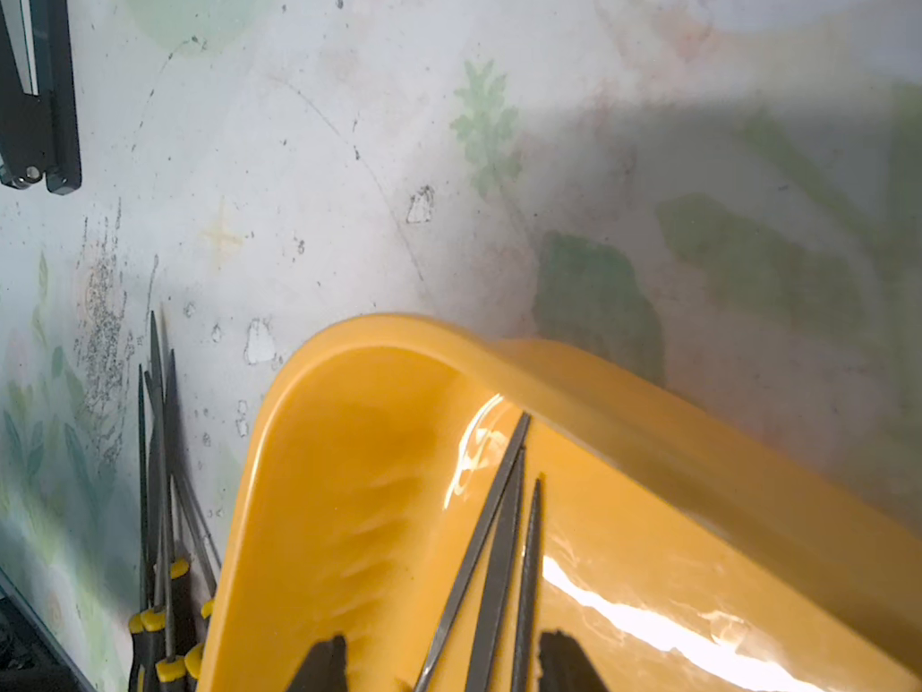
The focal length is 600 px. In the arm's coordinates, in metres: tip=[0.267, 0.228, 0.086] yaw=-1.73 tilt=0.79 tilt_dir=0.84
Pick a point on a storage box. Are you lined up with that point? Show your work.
Storage box: at (351, 505)
Where the gripper would land, going straight down: (618, 519)
Offset right in the picture: about -0.064 m
Offset up in the picture: about -0.004 m
Picture right, in the arm's axes = (cos(yaw), sin(yaw)) = (cos(-1.73), sin(-1.73)) = (-0.159, -0.987)
Picture up, in the arm's axes = (-sin(yaw), cos(yaw)) = (0.987, -0.159)
Move = offset right * picture right + offset up * picture up = -0.064 * (-0.159, -0.987) + (-0.004) * (0.987, -0.159) = (0.006, 0.064) m
Goal = tip + move = (0.267, 0.228) + (0.006, 0.064) = (0.273, 0.292) m
Length of the move = sqrt(0.006^2 + 0.064^2) = 0.064 m
Lined up (within 0.02 m)? 0.064 >= 0.02, so no
